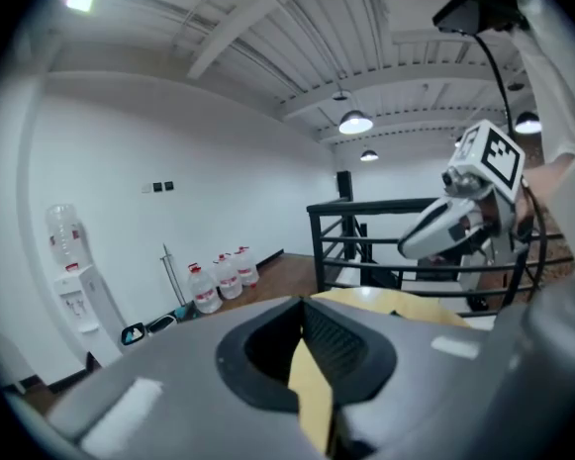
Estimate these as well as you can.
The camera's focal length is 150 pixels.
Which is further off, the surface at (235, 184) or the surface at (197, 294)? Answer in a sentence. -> When the surface at (235, 184) and the surface at (197, 294) are compared by camera distance, the farther is the surface at (235, 184).
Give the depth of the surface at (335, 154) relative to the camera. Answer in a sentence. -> The estimated depth of the surface at (335, 154) from the camera is 5.28 metres.
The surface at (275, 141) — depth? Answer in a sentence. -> The estimated depth of the surface at (275, 141) from the camera is 2.46 metres.
